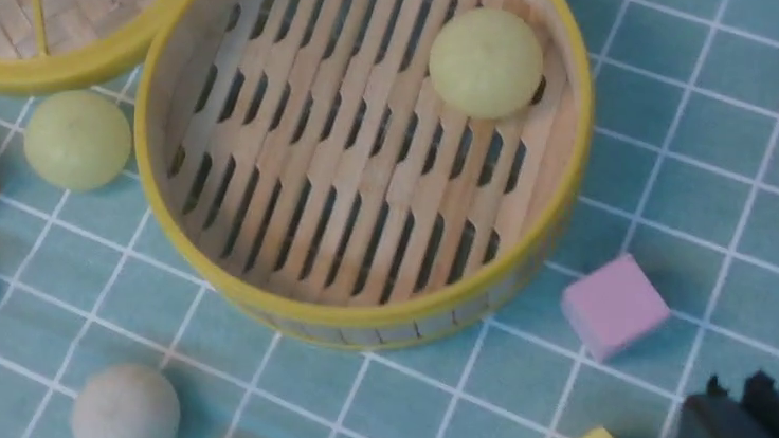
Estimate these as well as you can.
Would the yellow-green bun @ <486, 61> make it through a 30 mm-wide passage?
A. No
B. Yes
A
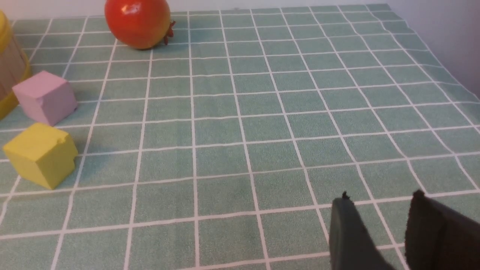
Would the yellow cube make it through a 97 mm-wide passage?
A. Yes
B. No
A
